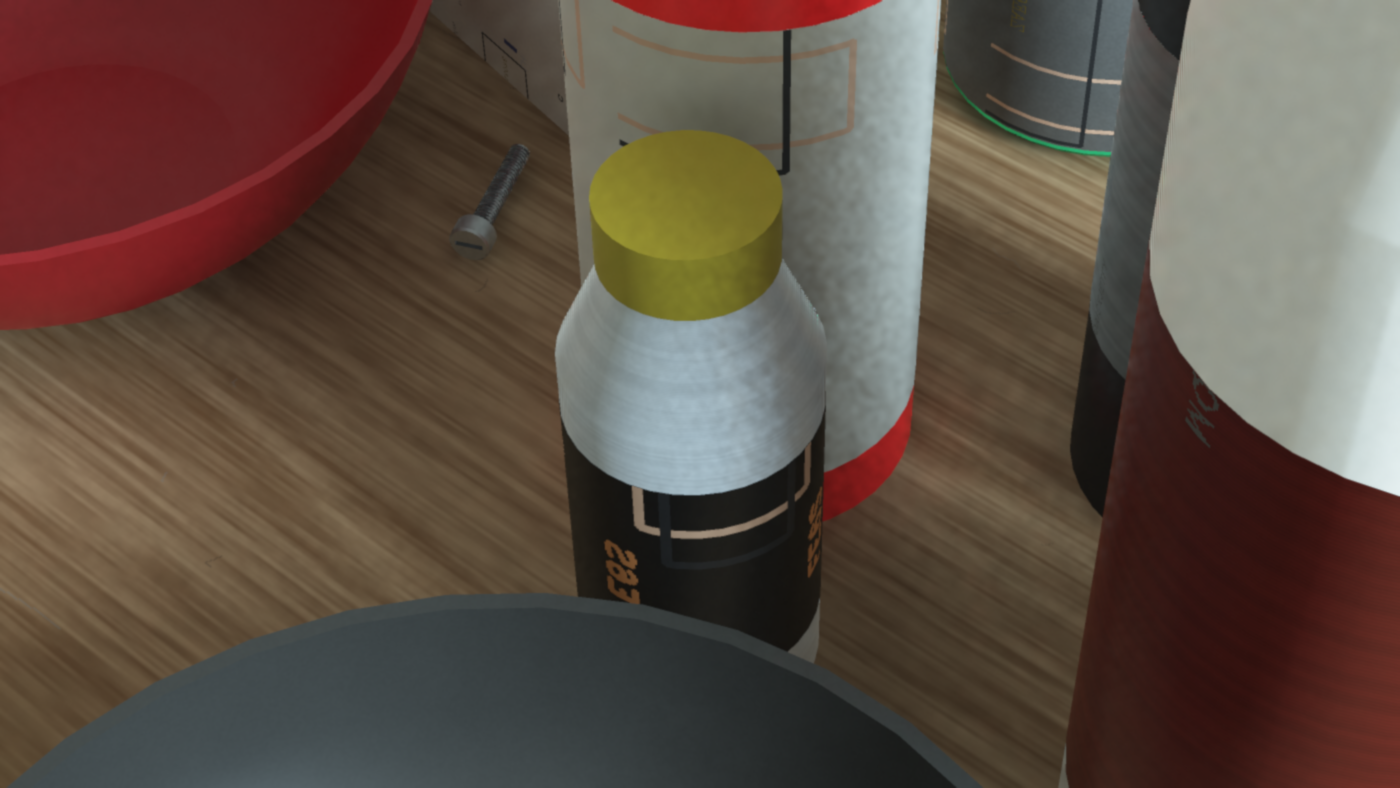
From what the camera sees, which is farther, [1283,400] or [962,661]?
[962,661]

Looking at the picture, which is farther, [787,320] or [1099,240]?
[1099,240]

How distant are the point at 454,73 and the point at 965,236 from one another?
0.434ft

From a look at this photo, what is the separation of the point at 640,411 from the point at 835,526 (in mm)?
100

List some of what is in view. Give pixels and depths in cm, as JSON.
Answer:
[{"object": "bottle", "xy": [695, 395], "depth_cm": 36.3}]

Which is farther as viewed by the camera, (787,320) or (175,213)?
(175,213)

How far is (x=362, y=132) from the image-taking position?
1.540 feet

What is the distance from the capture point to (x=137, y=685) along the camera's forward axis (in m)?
0.43

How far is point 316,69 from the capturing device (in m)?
0.54

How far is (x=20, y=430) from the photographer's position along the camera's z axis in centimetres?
47.9

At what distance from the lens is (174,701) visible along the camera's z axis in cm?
36.3

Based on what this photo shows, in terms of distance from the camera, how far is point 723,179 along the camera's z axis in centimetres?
35.9

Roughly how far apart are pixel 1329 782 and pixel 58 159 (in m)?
0.34

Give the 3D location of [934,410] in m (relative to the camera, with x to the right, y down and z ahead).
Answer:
(0.048, 0.003, 0.477)

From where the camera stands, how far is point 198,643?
440 millimetres

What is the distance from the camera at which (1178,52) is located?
0.37 m

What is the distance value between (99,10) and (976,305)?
8.95 inches

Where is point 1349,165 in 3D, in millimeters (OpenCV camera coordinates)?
(68, -24, 241)
